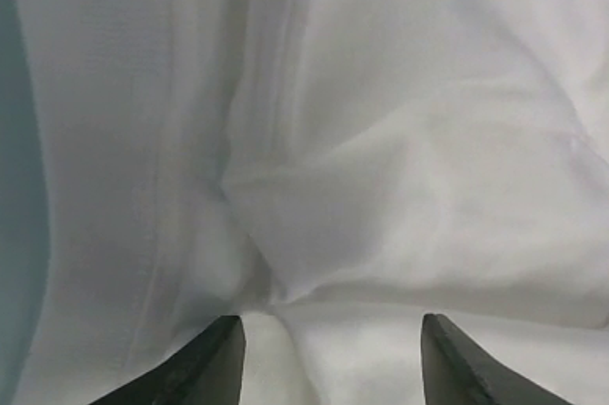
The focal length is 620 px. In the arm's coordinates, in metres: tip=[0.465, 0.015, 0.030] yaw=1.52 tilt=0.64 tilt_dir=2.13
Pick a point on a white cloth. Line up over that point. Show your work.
White cloth: pixel (347, 104)
Going straight down, the gripper lands at: (313, 315)
Error right in the image ≈ 0.005 m
Error up in the image ≈ 0.054 m
Image right, in the arm's axes = (cos(yaw), sin(yaw)) = (cos(1.52), sin(1.52)) = (0.051, 0.999)
Image up, in the arm's axes = (-sin(yaw), cos(yaw)) = (-0.999, 0.051)
Move = error right · image right + error up · image up = 0.005 · (0.051, 0.999) + 0.054 · (-0.999, 0.051) = (-0.054, 0.008) m
New position = tip + move = (0.465, 0.015) + (-0.054, 0.008) = (0.411, 0.023) m
Length of the move = √((-0.054)² + 0.008²) = 0.055 m
Lined up before the move (within 0.02 m)? 0.055 ≥ 0.02, so no
